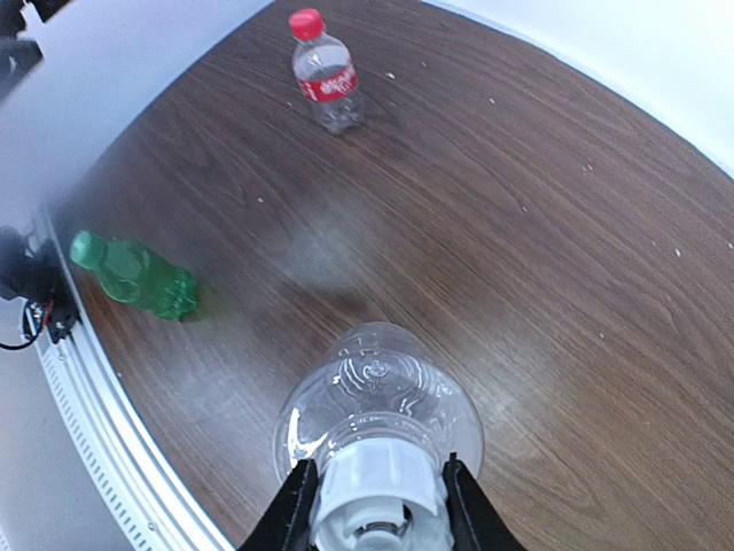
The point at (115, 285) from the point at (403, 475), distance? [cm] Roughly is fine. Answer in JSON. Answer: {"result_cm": 34}
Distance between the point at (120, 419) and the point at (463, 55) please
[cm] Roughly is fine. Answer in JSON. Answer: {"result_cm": 64}
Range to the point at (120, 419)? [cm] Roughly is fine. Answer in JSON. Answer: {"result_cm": 38}
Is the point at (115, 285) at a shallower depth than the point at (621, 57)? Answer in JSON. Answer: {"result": true}
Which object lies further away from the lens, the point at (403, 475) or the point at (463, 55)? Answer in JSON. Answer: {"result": "point at (463, 55)"}
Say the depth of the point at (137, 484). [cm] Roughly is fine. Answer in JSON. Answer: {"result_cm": 35}
